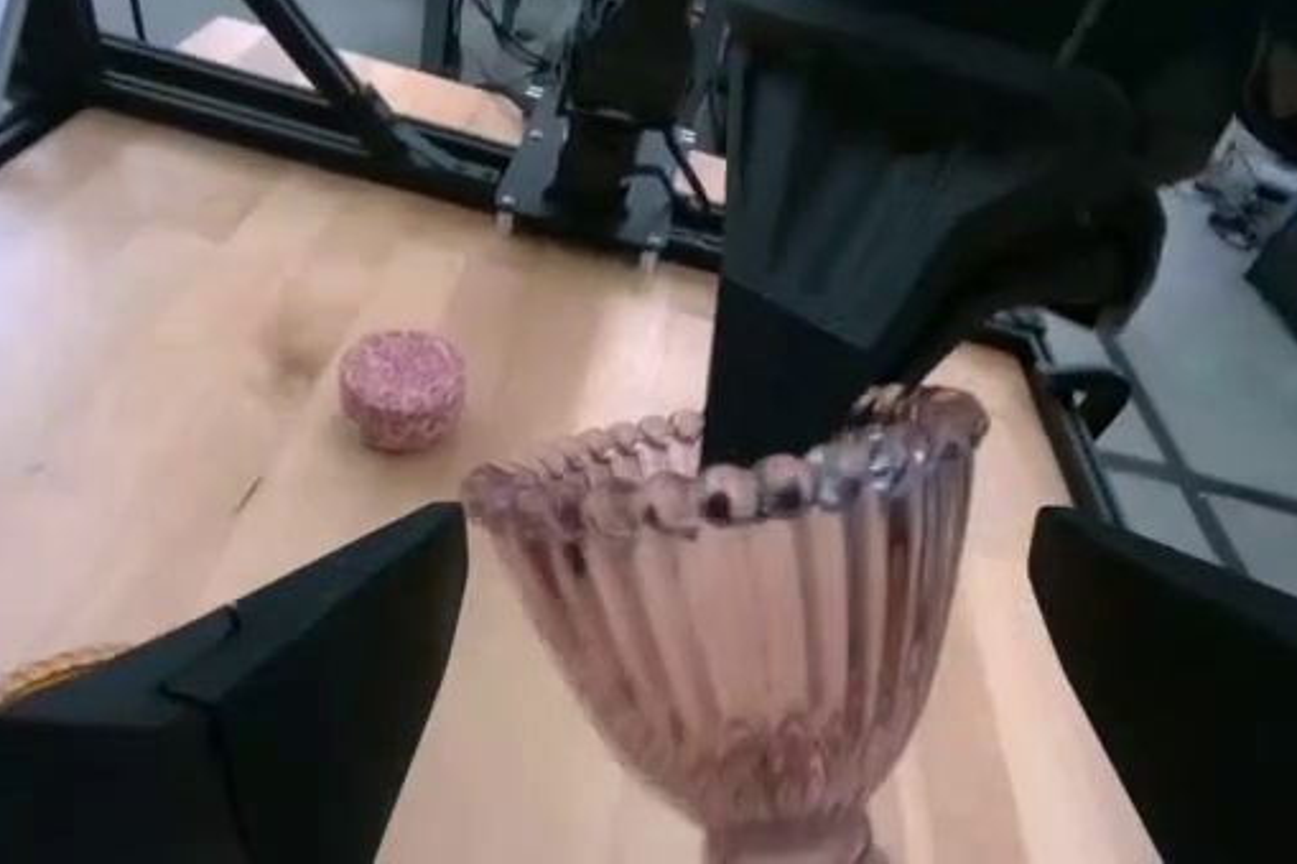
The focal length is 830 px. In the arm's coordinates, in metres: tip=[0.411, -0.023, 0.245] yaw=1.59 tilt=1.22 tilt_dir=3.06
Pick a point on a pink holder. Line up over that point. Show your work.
Pink holder: pixel (747, 595)
Spot straight below the gripper: below the picture
Error right in the picture ≈ -0.007 m
Error up in the picture ≈ -0.019 m (measured in the arm's xy plane; from this camera angle, the point appears above the landing spot)
Picture right, in the arm's axes = (cos(yaw), sin(yaw)) = (cos(1.59), sin(1.59)) = (-0.019, 1.000)
Picture up, in the arm's axes = (-sin(yaw), cos(yaw)) = (-1.000, -0.019)
Move = error right × picture right + error up × picture up = -0.007 × (-0.019, 1.000) + (-0.019) × (-1.000, -0.019) = (0.019, -0.007) m
Goal = tip + move = (0.411, -0.023) + (0.019, -0.007) = (0.430, -0.030) m
Distance to move = √(0.019² + (-0.007)²) = 0.02025 m
Lined up to begin with (within 0.02 m)? 0.02025 ≥ 0.02, so no
